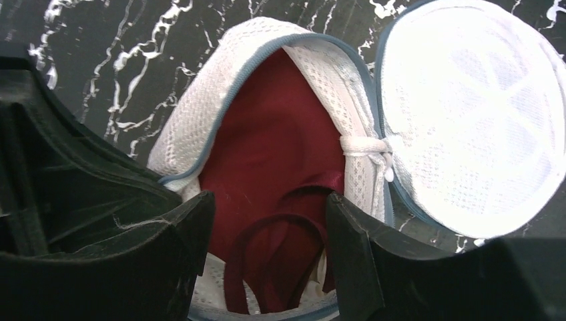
### How far must you still advance to be level with the red bra at (271, 174), in inches? Roughly is fine.
1

